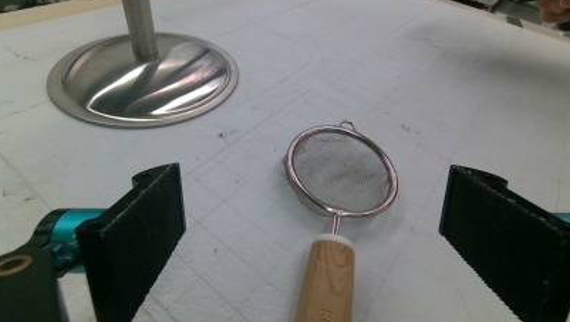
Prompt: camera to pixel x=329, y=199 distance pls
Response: Around 18.9 centimetres.

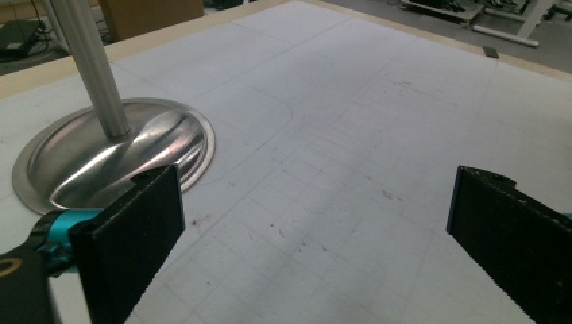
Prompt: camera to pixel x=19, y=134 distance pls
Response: Around 24.4 centimetres.

